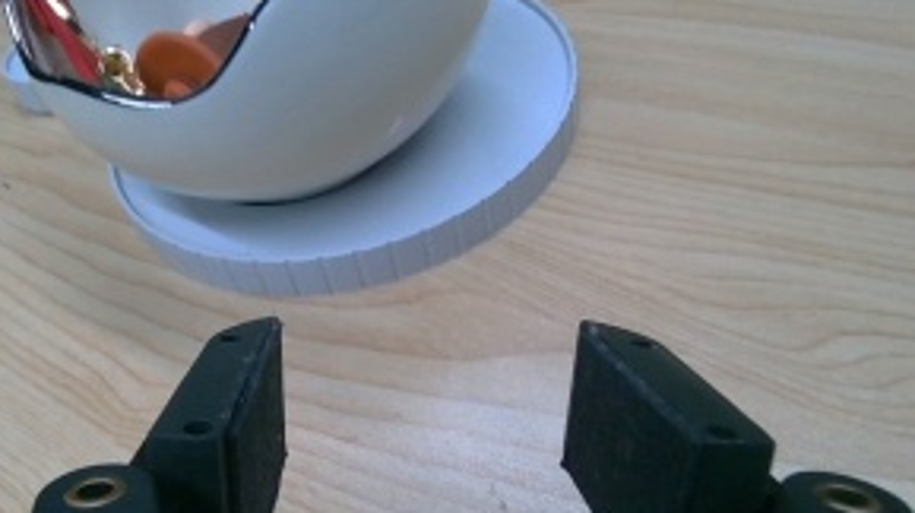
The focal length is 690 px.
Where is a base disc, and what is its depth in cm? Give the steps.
Location: (448, 175)
Endpoints: (171, 265), (577, 72)
Size in the image = sqrt((577 - 171)^2 + (265 - 72)^2) = 450 px
Real size ≈ 14.6 cm
Distance = focal length * real size / size in the image = 690 * 14.6 / 450 = 22.4 cm
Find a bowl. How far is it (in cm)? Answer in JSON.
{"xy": [289, 68], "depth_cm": 15.1}
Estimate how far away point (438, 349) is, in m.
0.188
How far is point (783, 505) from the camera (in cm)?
6.9
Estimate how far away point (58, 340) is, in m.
0.218
